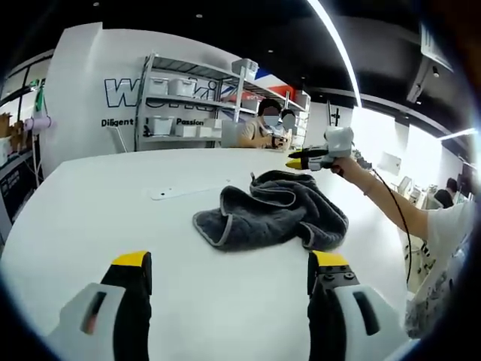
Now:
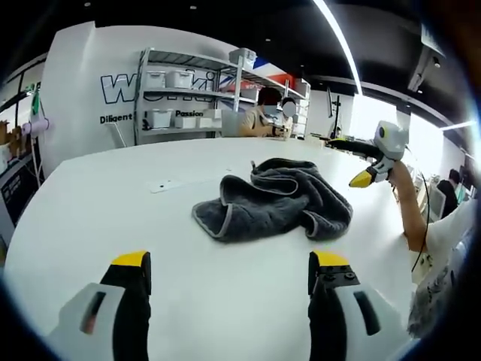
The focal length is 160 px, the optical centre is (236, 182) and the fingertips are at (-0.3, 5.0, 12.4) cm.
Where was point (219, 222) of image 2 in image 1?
[219, 232]
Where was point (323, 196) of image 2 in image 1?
[320, 208]
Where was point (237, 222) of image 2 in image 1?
[236, 232]
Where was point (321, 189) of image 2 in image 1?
[318, 201]
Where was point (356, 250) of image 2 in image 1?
[353, 259]
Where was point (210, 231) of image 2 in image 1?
[210, 239]
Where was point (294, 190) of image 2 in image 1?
[292, 202]
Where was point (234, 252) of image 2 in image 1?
[233, 260]
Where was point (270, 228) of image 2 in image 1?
[269, 238]
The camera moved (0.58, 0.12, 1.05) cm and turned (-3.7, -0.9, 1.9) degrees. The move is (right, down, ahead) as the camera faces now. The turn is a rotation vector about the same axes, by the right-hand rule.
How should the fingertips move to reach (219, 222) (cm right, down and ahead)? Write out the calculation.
Same point in image 1: (219, 232)
Lens distortion: small
Corrected for the turn = (219, 232) rotated by (3.7, 0.9, -1.9) degrees = (223, 221)
Disparity in x = 223 − 219 = 4 px, too small to triangulate
Estimated depth ≈ 25.7 cm
Right of the camera ≈ -2.8 cm
Down from the camera ≈ 6.8 cm
Offset = (right, down, depth) − fingertips = (-2.8, 6.8, 25.7) − (-0.3, 5.0, 12.4) = (-2.5, 1.8, 13.3) cm
Between the fingers? no
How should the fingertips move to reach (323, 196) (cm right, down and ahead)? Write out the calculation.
Same point in image 1: (320, 208)
Lens distortion: too large to triangulate
Estimated depth ≈ 30.1 cm
Right of the camera ≈ 18.5 cm
Down from the camera ≈ 3.1 cm
Offset = (right, down, depth) − fingertips = (18.5, 3.1, 30.1) − (-0.3, 5.0, 12.4) = (18.8, -1.9, 17.7) cm
Between the fingers? no
